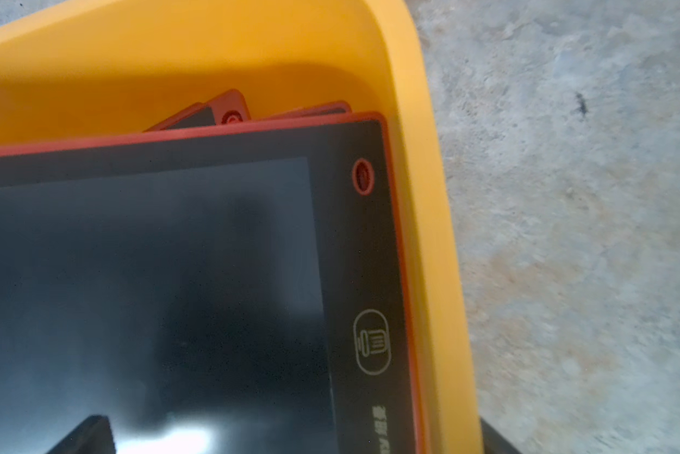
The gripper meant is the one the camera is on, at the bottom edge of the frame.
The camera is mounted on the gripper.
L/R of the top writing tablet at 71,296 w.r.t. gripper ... left
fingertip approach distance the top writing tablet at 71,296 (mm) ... 21
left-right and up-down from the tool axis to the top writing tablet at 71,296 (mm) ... 62 to the left / 26 up
